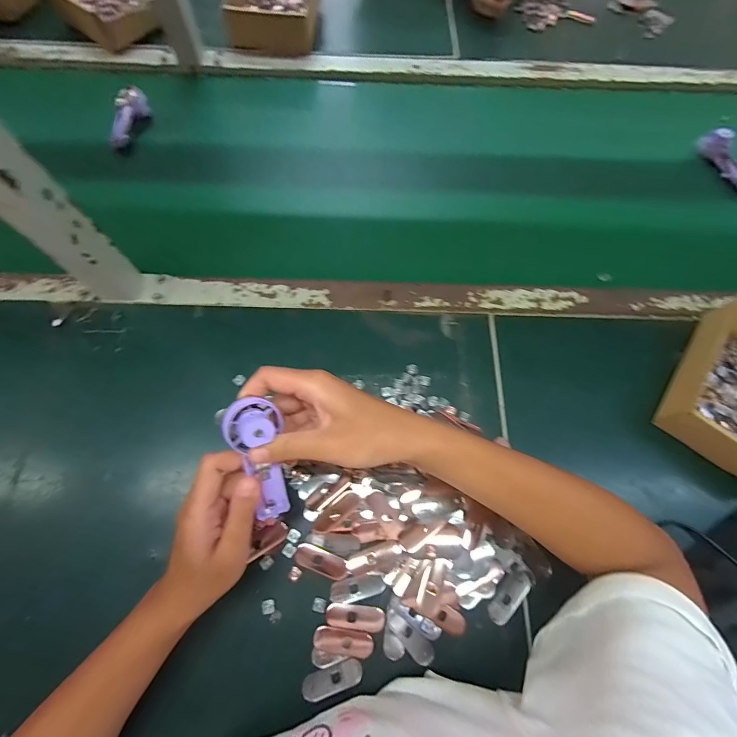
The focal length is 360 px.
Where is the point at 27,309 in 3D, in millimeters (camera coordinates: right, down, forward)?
(-390, -68, 412)

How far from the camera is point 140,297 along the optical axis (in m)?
0.426

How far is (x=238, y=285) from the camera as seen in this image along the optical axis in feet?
1.440

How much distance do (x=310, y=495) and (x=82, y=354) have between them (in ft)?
0.995

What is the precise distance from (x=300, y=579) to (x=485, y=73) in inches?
30.83

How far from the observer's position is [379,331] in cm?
42.0

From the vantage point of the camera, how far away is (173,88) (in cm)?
56.5

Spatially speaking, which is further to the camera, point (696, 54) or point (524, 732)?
point (696, 54)

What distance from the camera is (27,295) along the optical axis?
42.4 centimetres

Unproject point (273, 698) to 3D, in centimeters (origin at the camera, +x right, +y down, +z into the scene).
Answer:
(-7.8, 27.3, 29.7)

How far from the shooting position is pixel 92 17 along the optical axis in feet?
1.900

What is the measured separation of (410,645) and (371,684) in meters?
0.043

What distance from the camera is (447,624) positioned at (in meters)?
0.316

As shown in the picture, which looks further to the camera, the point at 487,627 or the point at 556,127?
the point at 556,127

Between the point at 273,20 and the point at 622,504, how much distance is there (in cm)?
80.3

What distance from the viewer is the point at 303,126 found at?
658 millimetres

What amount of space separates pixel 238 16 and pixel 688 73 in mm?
762

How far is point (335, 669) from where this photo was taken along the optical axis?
30.6cm

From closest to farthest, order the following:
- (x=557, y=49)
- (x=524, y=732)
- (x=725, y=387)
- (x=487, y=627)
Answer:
(x=524, y=732) → (x=487, y=627) → (x=725, y=387) → (x=557, y=49)

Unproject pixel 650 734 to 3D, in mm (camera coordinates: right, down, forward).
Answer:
(134, 175, 172)

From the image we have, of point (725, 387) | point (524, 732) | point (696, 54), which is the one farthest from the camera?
point (696, 54)

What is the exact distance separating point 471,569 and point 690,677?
0.154 meters

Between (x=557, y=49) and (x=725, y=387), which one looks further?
(x=557, y=49)
